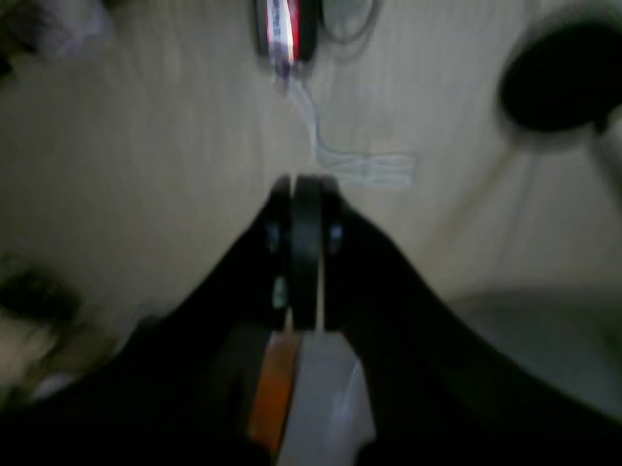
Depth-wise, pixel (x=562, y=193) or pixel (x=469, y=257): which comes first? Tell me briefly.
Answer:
Pixel (x=562, y=193) is nearer the lens.
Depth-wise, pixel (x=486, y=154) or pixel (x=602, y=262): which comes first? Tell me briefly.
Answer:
Pixel (x=486, y=154) is nearer the lens.
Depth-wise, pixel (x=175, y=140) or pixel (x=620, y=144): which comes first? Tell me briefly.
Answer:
Pixel (x=620, y=144) is nearer the lens.
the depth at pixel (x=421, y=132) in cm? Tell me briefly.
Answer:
19.2cm or so.
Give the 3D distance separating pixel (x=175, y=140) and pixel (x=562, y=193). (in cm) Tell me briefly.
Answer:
23.0cm
